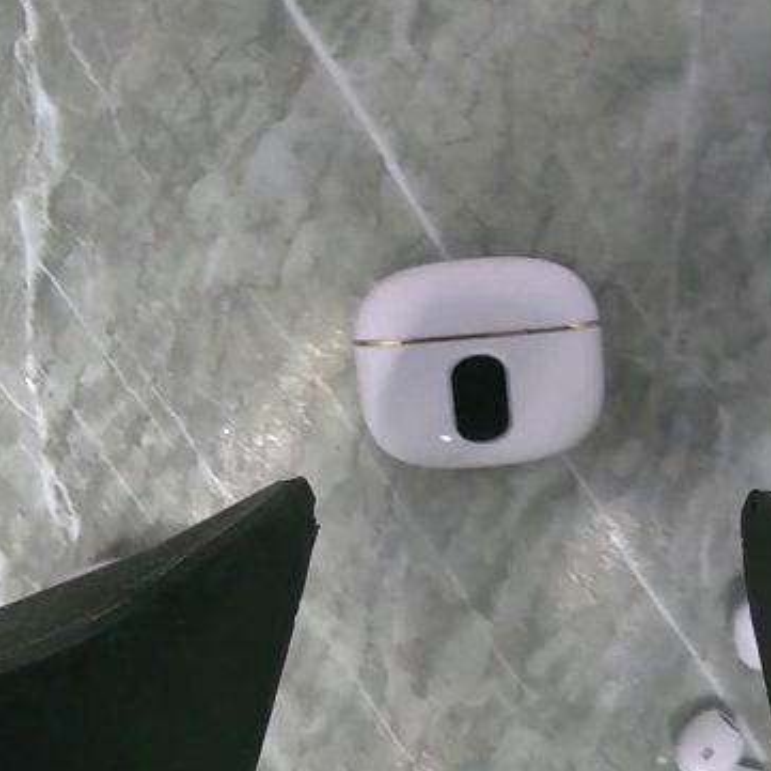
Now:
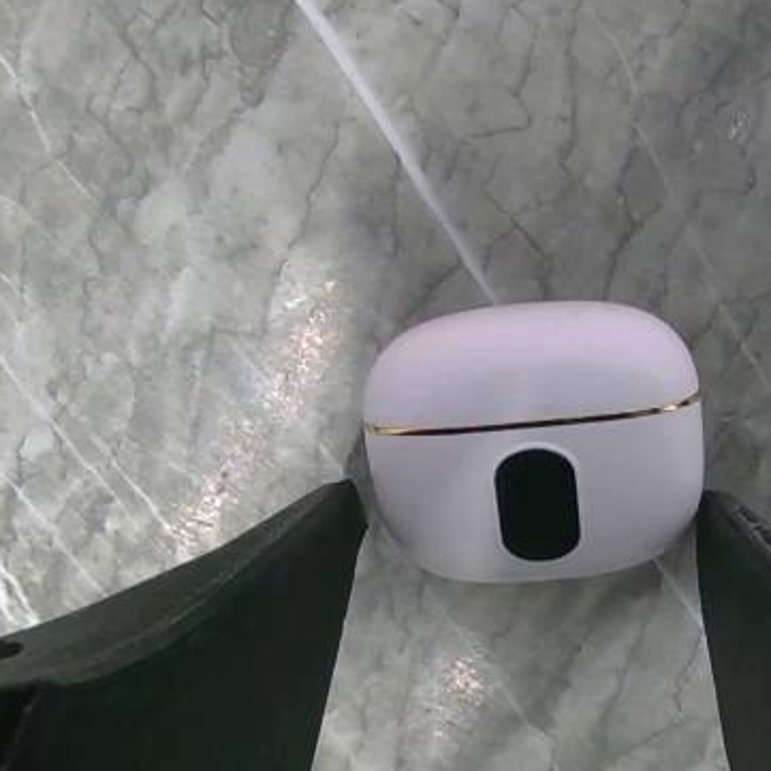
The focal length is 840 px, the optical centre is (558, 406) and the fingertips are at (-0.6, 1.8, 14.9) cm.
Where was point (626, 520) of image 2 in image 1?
[545, 414]
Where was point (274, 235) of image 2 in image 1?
[289, 213]
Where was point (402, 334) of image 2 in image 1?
[381, 281]
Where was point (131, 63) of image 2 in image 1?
[192, 87]
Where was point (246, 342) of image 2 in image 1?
[264, 294]
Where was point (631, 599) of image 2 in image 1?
[554, 501]
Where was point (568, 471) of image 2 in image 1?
[502, 372]
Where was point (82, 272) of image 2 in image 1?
[142, 238]
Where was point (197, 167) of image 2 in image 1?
[235, 163]
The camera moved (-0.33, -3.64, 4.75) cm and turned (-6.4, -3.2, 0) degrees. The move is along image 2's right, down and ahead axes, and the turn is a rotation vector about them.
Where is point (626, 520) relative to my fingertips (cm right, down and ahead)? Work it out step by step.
Same point in image 1: (545, 414)
Lens distortion: small
With the camera's turn undone = (545, 414) rotated by (6.4, 3.2, 0) degrees = (592, 320)
Parallax in y = 320 - 520 = -200 px
Pixels from centre = 320 - 406 = -86 px
Depth = (focal length * move down - pixels from centre * move ahead) / parallax = (840 * (-3.64) - (-86) * 4.75) / (-200) = (-3057.6 - (-408.5)) / (-200) = -2649.1 / (-200) = 13.2 cm
Right of the camera = (x - centre x) * depth / focal length = (626 - 558) * 13.2 / 840 = 1.1 cm
Down from the camera = (y - centre y) * depth / focal length = (520 - 406) * 13.2 / 840 = 1.8 cm
From the fingertips = (right, down, depth) - fingertips = (1.1, 1.8, 13.2) - (-0.6, 1.8, 14.9) = (1.7, 0.0, -1.7) cm
Between the fingers? maybe
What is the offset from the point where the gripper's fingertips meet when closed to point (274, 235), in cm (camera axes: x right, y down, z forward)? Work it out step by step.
Same point in image 1: (289, 213)
Lens distortion: small
With the camera's turn undone = (289, 213) rotated by (6.4, 3.2, 0) degrees = (332, 115)
Parallax in y = 115 - 235 = -120 px
Pixels from centre = 115 - 406 = -291 px
Depth = (focal length * move down - pixels from centre * move ahead) / parallax = (840 * (-3.64) - (-291) * 4.75) / (-120) = (-3057.6 - (-1382.25)) / (-120) = -1675.35 / (-120) = 14.0 cm
Right of the camera = (x - centre x) * depth / focal length = (274 - 558) * 14.0 / 840 = -4.7 cm
Down from the camera = (y - centre y) * depth / focal length = (235 - 406) * 14.0 / 840 = -2.9 cm
From the fingertips = (right, down, depth) - fingertips = (-4.7, -2.9, 14.0) - (-0.6, 1.8, 14.9) = (-4.1, -4.7, -0.9) cm
Between the fingers? no
